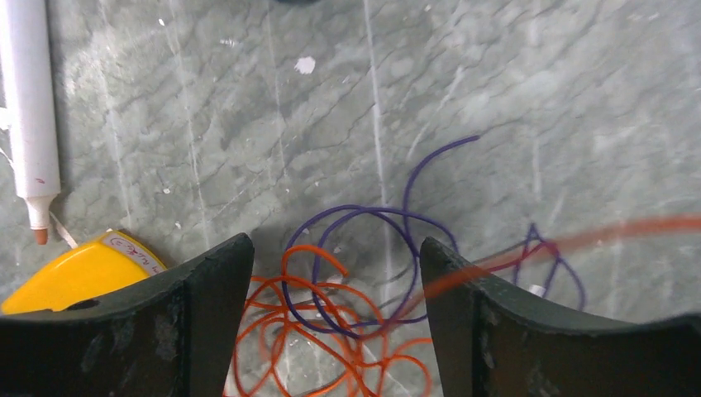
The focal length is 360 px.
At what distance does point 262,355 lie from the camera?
0.552ft

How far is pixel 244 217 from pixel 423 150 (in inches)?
3.29

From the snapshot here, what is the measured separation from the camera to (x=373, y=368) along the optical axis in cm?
18.0

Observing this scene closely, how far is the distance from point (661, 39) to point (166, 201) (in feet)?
0.77

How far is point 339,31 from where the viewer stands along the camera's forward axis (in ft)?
0.47

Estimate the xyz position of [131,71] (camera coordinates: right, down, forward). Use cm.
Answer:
(-8.3, -4.9, 13.3)

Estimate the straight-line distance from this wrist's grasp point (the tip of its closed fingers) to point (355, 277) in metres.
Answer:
0.03

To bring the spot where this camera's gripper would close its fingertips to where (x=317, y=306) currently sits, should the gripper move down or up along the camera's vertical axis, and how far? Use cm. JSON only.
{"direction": "down", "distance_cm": 3.2}

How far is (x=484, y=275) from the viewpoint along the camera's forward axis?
0.10 metres

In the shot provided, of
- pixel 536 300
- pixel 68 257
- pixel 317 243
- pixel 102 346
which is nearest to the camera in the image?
pixel 102 346

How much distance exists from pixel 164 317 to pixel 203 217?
76 mm

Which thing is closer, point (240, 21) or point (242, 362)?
point (240, 21)

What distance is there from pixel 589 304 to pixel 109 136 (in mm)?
246

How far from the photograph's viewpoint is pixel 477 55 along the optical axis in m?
0.15

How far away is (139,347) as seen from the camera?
7.0cm

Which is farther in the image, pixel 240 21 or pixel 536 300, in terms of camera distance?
pixel 240 21

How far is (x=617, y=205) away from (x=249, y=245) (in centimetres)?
18.4

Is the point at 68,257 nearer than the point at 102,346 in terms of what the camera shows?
No

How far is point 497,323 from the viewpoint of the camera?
2.89 inches

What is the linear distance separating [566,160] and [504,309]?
0.13 m

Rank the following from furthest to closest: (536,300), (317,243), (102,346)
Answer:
1. (317,243)
2. (536,300)
3. (102,346)

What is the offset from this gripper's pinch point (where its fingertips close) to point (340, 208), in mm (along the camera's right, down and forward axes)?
(2, -14, 9)

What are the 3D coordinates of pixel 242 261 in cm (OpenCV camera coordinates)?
(-4.1, 2.3, 13.6)

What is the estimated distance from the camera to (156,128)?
13.9 centimetres

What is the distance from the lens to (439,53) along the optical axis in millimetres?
151

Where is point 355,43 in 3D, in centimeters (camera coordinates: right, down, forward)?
(0.3, -6.4, 14.4)

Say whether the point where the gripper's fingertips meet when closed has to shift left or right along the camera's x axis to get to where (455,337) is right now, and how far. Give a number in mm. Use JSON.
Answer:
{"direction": "right", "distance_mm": 36}
